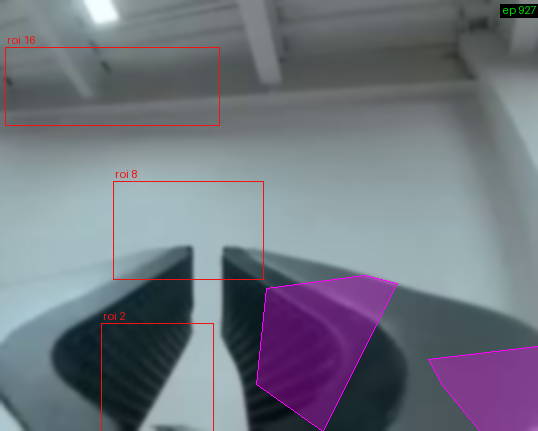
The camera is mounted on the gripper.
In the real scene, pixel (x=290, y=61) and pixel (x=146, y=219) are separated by 1.5 metres, point to point.
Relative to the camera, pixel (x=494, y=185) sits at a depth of 1.5 metres.
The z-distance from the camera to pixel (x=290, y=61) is 2.1 metres.
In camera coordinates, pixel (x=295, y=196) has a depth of 1.7 metres.
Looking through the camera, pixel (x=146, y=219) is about 1.8 metres away.
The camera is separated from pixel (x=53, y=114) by 2.5 metres.
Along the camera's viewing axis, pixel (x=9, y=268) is 1.8 metres out.
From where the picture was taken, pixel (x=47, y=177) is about 2.2 metres away.
